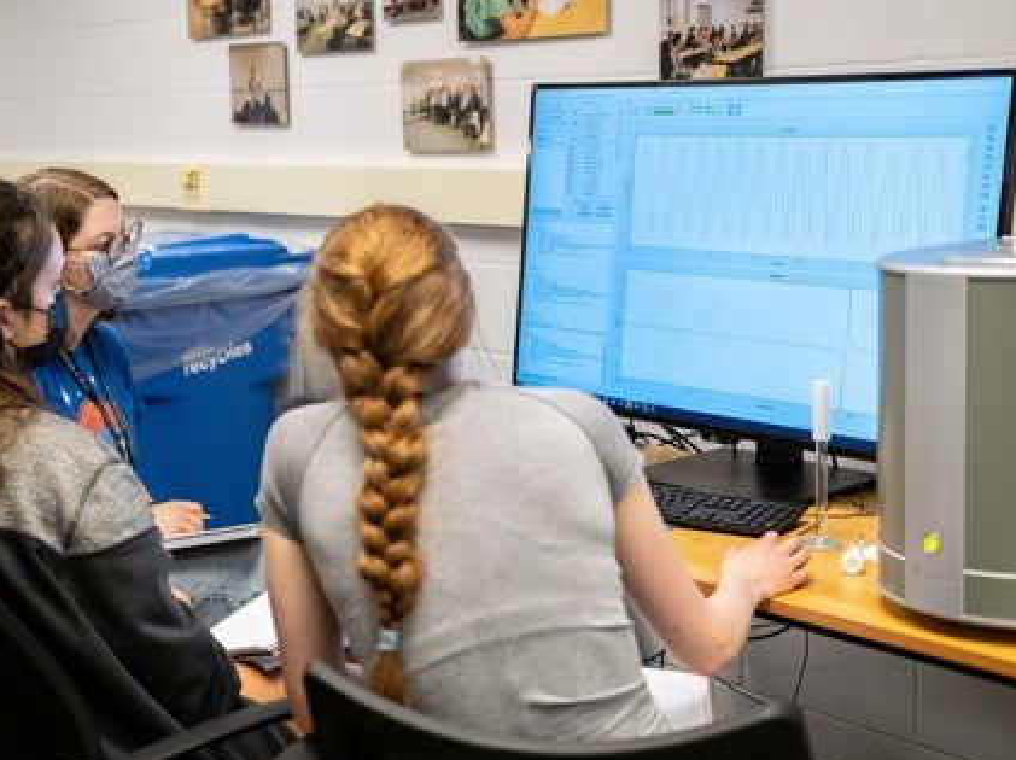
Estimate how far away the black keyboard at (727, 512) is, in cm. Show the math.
Endpoints: (653, 496), (799, 522)
True size: about 19.7 cm
Size in the image = sqrt((799 - 653)^2 + (522 - 496)^2) = 148 px
Focal length: about 1310 px
Distance from the camera = focal length * true size / size in the image = 1310 * 19.7 / 148 = 174.4 cm
